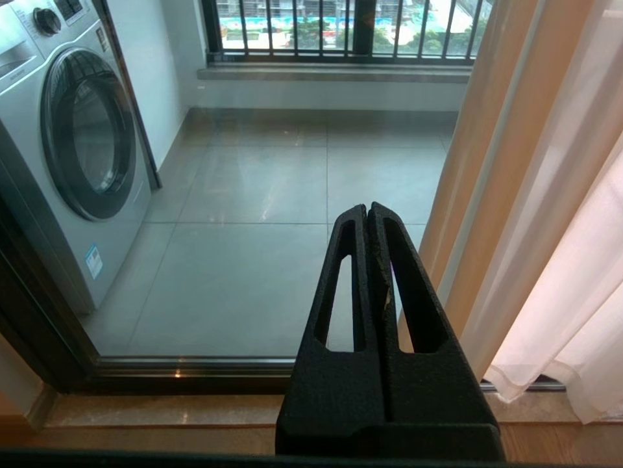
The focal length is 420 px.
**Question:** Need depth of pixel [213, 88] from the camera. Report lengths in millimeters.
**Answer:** 2037 mm.

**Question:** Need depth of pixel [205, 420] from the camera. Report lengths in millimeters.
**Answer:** 1047 mm.

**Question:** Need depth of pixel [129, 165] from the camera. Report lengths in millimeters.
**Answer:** 1443 mm.

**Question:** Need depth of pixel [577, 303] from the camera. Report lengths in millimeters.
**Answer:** 769 mm.

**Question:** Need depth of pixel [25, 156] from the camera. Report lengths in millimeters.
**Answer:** 958 mm.

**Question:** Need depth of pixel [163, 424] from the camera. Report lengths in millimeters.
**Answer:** 1049 mm.

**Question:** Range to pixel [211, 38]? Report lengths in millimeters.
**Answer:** 1902 mm.

